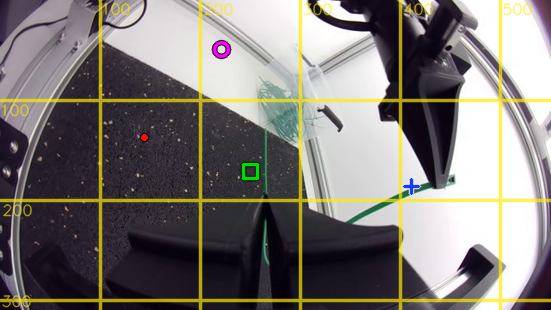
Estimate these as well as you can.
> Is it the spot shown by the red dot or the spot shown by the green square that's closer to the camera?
spot shown by the red dot
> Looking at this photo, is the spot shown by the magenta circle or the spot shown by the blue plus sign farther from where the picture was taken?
spot shown by the magenta circle
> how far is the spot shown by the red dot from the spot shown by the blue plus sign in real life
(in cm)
63.9
